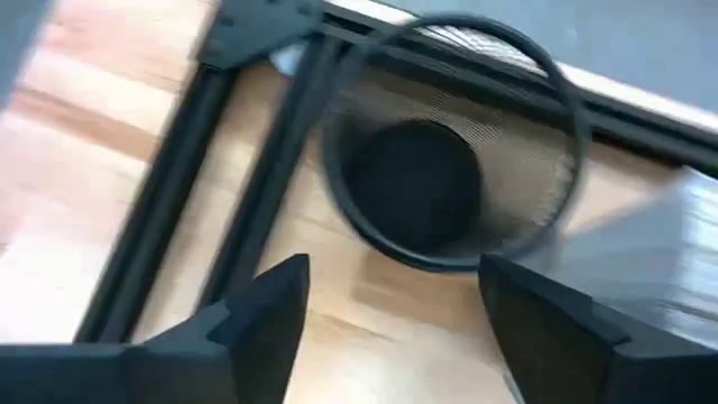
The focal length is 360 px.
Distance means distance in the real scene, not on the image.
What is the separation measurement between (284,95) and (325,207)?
0.07m

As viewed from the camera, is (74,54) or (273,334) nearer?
(273,334)

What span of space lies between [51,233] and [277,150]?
0.495ft

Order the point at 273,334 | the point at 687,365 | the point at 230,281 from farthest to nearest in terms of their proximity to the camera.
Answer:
the point at 230,281 > the point at 273,334 > the point at 687,365

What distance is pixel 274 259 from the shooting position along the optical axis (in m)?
0.21

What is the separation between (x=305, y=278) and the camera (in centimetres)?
9.9

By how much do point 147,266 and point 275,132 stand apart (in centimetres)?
10.6

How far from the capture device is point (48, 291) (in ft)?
0.70

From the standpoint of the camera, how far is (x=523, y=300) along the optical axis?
0.08 meters

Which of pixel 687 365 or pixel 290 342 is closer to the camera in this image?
pixel 687 365

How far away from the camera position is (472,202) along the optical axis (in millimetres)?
214

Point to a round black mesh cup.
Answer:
[454, 191]

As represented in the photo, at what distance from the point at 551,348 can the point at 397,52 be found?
0.18 meters

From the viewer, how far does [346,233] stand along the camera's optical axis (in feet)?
0.70

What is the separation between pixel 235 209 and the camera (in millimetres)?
218

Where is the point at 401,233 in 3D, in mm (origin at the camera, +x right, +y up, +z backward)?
(23, -17, -213)

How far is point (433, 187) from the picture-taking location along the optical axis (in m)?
0.22

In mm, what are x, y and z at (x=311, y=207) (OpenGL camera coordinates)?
(-30, -1, -217)
